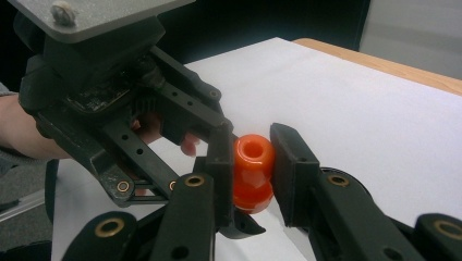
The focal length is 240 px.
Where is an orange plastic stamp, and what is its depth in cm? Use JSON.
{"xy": [254, 149], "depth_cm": 9.6}
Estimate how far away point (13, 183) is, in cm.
124.9
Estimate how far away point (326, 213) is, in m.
0.062
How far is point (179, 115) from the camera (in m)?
0.136
